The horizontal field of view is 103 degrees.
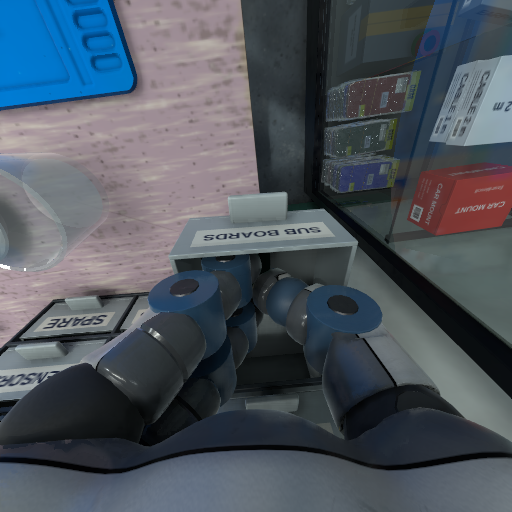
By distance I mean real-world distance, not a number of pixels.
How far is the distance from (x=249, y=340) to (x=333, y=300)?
48 mm

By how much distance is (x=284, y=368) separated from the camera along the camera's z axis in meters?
0.17

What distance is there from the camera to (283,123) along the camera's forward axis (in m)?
0.76

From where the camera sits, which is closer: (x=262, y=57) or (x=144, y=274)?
(x=144, y=274)

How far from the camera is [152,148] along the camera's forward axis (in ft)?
0.43

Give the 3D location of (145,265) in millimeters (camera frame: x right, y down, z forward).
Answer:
(-98, 8, 179)

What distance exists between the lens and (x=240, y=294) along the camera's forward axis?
0.08m

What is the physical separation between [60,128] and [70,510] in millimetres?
175

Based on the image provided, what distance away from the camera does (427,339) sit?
339mm

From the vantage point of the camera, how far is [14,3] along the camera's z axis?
0.09 m

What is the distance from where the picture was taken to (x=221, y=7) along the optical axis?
101 mm

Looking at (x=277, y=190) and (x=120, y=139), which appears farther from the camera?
(x=277, y=190)

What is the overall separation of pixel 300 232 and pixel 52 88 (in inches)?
6.08

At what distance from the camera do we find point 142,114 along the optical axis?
0.12 meters

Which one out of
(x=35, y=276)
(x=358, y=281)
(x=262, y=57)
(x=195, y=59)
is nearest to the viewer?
(x=195, y=59)

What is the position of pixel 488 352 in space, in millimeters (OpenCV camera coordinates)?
(264, 110, 229)

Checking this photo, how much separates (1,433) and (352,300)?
92 mm

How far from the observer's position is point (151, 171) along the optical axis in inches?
5.48

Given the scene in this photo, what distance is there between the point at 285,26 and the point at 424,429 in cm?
95.2

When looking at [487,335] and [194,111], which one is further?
[487,335]

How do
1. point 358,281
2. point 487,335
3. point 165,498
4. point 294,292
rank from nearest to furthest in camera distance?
1. point 165,498
2. point 294,292
3. point 487,335
4. point 358,281

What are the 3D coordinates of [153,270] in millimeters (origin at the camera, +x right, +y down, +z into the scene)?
(-93, 13, 183)

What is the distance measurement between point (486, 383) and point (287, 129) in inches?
33.45
